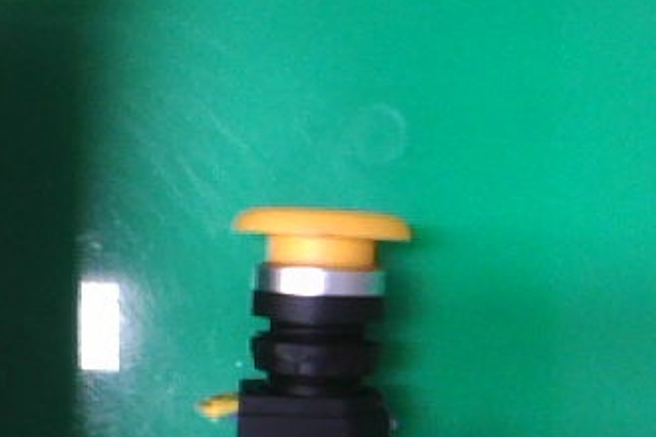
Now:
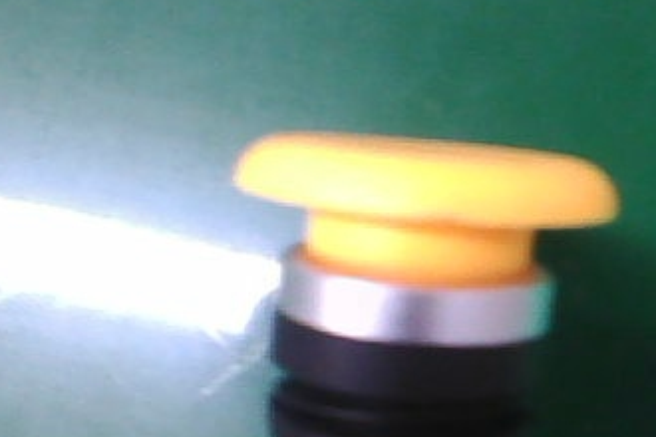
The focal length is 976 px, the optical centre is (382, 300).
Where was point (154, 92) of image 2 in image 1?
out of view
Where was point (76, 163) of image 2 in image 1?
out of view
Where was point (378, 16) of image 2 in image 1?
out of view
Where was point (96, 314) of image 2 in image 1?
out of view
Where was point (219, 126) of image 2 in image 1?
out of view
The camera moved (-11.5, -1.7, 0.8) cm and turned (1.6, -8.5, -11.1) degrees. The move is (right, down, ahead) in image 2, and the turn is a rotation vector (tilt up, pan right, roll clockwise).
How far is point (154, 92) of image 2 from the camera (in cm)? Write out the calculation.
Match in image 1: out of view, so can't triangulate
Depth by eye ≈ 15.9 cm
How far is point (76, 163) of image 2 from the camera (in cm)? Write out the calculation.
Match in image 1: out of view, so can't triangulate
Depth by eye ≈ 15.8 cm
